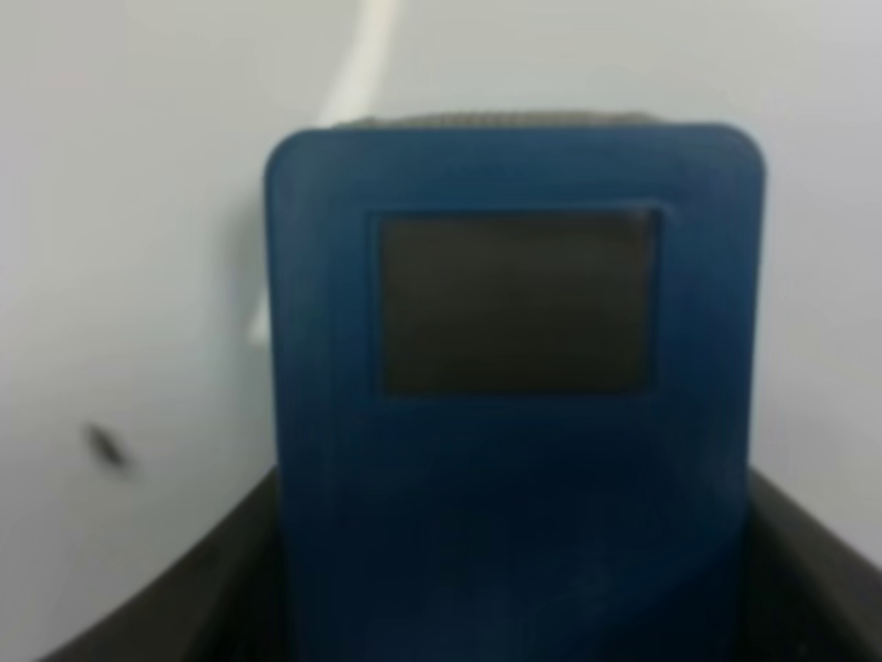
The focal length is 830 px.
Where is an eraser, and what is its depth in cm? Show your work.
Location: (511, 346)
Opposite edges: (276, 388), (750, 388)
Apparent size = 750 - 276 = 474 px
True size: about 5.0 cm
Distance from the camera = focal length * true size / apparent size = 830 * 5.0 / 474 = 8.8 cm
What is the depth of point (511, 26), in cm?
13.2
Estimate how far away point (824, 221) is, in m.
0.137
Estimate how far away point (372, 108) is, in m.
0.134
